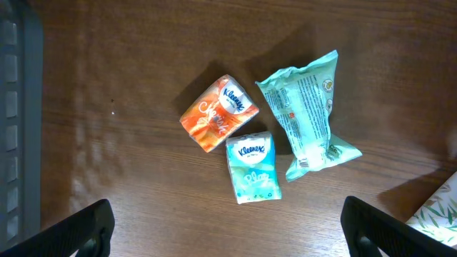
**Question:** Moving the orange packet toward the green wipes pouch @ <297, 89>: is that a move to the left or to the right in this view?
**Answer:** right

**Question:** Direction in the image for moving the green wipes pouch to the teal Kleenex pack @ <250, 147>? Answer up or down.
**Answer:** down

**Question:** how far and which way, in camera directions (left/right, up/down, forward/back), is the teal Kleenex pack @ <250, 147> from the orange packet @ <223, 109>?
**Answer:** right: 2.9 cm, down: 4.1 cm, forward: 0.1 cm

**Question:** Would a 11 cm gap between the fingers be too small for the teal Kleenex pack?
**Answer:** no

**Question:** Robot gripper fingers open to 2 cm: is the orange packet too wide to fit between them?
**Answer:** yes

